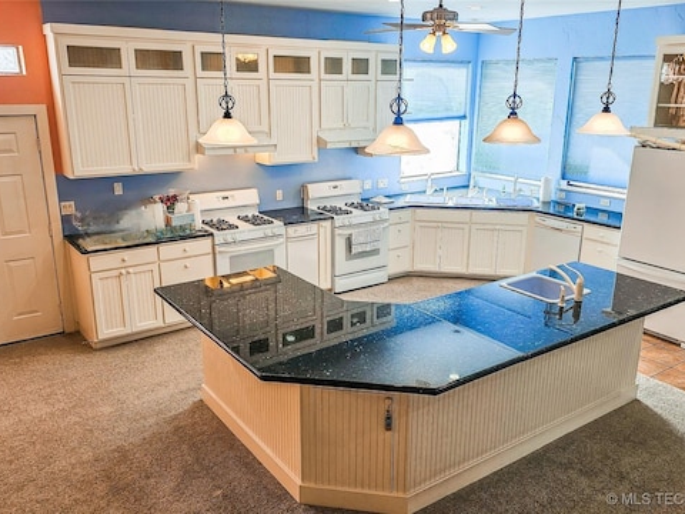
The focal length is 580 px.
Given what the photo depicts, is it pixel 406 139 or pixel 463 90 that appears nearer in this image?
pixel 406 139

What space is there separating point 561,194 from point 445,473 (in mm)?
4610

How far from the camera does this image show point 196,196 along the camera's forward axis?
583cm

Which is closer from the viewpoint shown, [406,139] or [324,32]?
[406,139]

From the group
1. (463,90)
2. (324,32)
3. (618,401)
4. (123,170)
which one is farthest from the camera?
(463,90)

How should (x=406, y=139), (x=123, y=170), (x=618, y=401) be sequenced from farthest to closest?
(x=123, y=170) > (x=618, y=401) > (x=406, y=139)

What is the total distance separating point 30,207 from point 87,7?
177 centimetres

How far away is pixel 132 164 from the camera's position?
17.1ft

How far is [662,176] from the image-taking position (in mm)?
4994

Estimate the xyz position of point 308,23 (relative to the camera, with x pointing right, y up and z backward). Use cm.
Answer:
(-35, 246, -610)

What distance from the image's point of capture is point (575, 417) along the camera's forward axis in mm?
3872

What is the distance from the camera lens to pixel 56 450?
147 inches

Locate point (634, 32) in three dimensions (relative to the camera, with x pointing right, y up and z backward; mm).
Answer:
(2997, 2308, -5797)

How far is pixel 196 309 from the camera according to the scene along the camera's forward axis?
11.5 feet

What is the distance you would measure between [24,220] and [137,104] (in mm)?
1402

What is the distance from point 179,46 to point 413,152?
2.92 meters

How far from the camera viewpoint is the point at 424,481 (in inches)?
125

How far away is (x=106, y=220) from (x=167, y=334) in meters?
1.21

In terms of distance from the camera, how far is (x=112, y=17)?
508cm

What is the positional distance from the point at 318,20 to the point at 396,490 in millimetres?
4878

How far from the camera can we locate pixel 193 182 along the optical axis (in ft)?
19.2

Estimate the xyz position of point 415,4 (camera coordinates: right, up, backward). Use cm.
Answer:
(72, 246, -561)

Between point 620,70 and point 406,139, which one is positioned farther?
point 620,70
